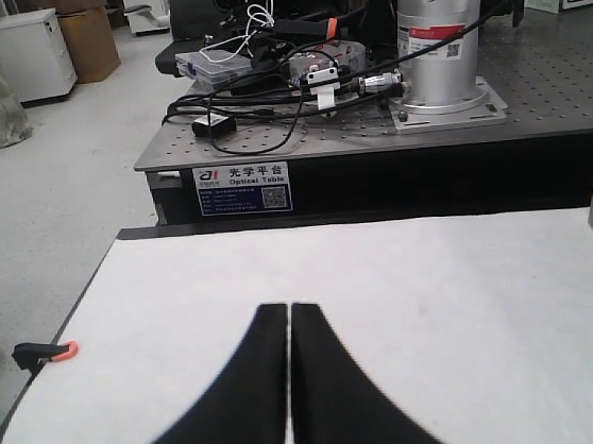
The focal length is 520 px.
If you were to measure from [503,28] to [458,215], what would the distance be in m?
0.523

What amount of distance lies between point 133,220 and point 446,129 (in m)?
1.675

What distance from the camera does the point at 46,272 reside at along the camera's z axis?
183.7 cm

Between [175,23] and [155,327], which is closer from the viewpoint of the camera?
[155,327]

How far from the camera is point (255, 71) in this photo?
740 millimetres

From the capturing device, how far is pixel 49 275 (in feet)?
5.960

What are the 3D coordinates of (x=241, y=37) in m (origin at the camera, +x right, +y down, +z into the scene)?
(-0.096, -0.324, 0.908)

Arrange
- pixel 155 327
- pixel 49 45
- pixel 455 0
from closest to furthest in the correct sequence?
pixel 155 327, pixel 455 0, pixel 49 45

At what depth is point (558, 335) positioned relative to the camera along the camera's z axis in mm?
412

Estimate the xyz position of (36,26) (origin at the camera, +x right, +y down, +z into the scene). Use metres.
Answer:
(-1.724, -1.302, 3.419)

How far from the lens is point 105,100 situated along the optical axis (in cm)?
350.5

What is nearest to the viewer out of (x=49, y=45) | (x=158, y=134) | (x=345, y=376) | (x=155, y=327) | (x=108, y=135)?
(x=345, y=376)

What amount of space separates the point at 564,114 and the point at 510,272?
0.242 meters

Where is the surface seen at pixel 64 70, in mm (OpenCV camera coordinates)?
(-1658, -1082, 3691)

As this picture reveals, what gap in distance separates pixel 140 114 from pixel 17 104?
2.439ft

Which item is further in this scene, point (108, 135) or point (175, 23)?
point (108, 135)

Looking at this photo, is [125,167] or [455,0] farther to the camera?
[125,167]

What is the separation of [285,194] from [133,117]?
274.9 cm

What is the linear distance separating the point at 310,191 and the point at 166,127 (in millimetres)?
229

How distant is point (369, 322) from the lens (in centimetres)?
44.5

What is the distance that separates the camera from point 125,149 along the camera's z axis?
2704 mm

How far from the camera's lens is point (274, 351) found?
0.093 meters

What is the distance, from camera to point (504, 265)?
1.591 feet
